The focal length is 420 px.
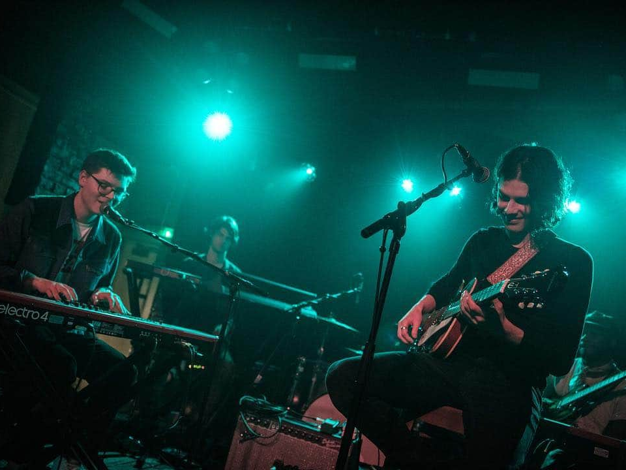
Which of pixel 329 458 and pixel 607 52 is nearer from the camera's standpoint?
pixel 329 458

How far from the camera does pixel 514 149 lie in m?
2.95

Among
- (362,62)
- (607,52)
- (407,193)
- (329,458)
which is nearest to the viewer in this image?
(329,458)

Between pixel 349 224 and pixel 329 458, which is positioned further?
pixel 349 224

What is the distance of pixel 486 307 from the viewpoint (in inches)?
92.5

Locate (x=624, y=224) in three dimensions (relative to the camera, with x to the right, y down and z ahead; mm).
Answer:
(4974, -172, 6798)

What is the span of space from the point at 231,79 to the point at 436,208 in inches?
179

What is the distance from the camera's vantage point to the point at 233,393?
538 cm

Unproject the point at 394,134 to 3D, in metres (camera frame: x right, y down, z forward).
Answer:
(1.40, -1.72, 7.24)

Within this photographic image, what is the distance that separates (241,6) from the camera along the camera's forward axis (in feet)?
16.9

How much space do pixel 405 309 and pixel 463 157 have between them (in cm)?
606

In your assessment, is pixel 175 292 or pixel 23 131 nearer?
pixel 23 131

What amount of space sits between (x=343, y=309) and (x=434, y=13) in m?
5.53

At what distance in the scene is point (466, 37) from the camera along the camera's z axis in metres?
4.90

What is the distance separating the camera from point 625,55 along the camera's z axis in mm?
4575

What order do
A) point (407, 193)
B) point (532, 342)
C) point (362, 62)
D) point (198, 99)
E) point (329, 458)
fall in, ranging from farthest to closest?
point (407, 193), point (198, 99), point (362, 62), point (329, 458), point (532, 342)

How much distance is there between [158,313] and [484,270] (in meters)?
4.57

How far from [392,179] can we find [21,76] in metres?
6.19

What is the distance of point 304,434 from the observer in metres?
2.87

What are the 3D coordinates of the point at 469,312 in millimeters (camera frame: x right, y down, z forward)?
(868, 430, 2346)

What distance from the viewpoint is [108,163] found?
3.68 m

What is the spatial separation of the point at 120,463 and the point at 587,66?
20.5ft

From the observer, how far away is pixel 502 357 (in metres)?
2.32
